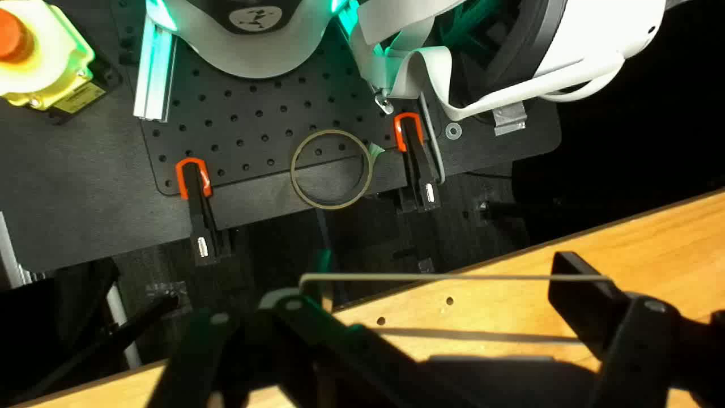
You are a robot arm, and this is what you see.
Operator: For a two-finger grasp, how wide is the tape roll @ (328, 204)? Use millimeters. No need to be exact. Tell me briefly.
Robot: I'd estimate 87 mm.
